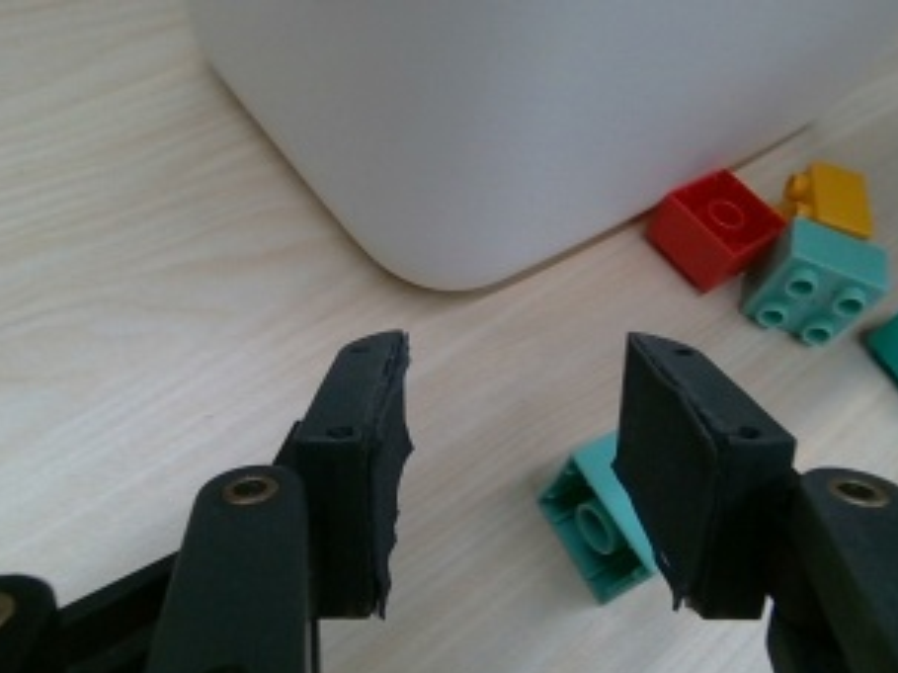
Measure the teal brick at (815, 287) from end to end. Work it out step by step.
Real span ~ 3.5 cm
Opposite edges: (797, 333), (838, 231)
Span in the image = sqrt((838 - 797)**2 + (333 - 231)**2) = 110 px
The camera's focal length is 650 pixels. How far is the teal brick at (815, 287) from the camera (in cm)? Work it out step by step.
Depth = focal length * real span / span in the image = 650 * 3.5 / 110 = 20.7 cm
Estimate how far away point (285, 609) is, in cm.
5.4
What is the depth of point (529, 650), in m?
0.153
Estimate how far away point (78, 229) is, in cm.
19.7
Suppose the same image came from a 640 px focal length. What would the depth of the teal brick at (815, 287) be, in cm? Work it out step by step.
Depth = focal length * real span / span in the image = 640 * 3.5 / 110 = 20.4 cm
